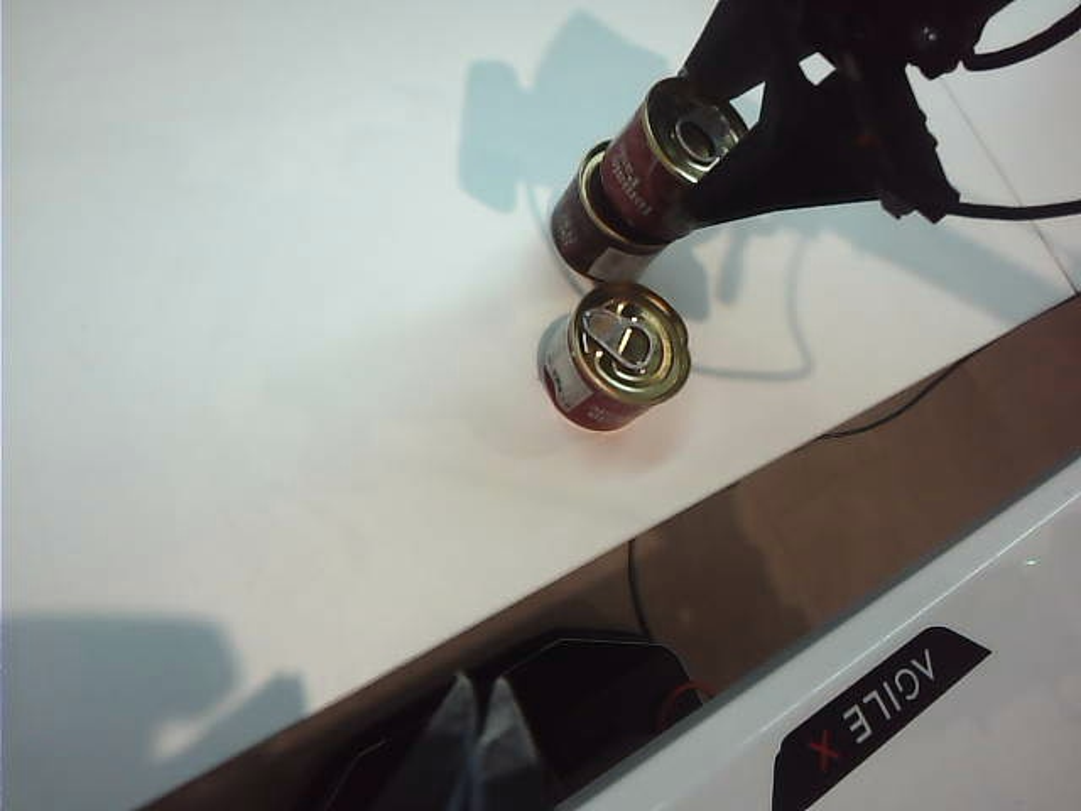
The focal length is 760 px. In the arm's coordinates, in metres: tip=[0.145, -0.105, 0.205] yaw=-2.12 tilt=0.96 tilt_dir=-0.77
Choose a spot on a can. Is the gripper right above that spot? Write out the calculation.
Can: pixel (617, 355)
Going straight down, the gripper lands at: (351, 736)
Error right in the picture ≈ 0.082 m
Error up in the picture ≈ 0.138 m
Picture right, in the arm's axes = (cos(yaw), sin(yaw)) = (cos(-2.12), sin(-2.12)) = (-0.522, -0.853)
Picture up, in the arm's axes = (-sin(yaw), cos(yaw)) = (0.853, -0.522)
Move = error right × picture right + error up × picture up = 0.082 × (-0.522, -0.853) + 0.138 × (0.853, -0.522) = (0.075, -0.142) m
Target = tip + move = (0.145, -0.105) + (0.075, -0.142) = (0.220, -0.247) m
Distance to move = √(0.075² + (-0.142)²) = 0.161 m
Lined up (within 0.02 m)? 0.161 ≥ 0.02, so no
